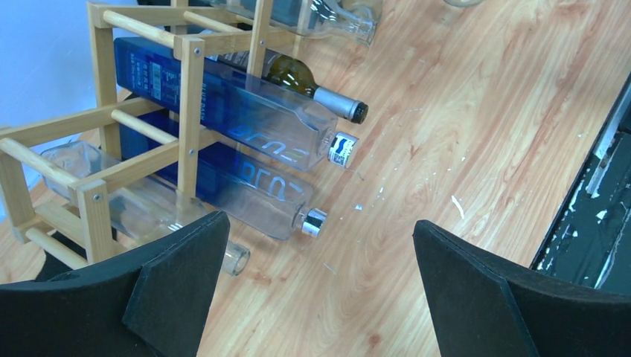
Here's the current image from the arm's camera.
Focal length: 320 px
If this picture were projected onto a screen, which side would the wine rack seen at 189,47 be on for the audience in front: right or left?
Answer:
left
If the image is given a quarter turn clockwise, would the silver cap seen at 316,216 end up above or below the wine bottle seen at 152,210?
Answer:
below
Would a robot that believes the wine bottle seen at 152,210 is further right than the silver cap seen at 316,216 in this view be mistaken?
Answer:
yes
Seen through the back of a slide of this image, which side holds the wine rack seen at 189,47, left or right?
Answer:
right
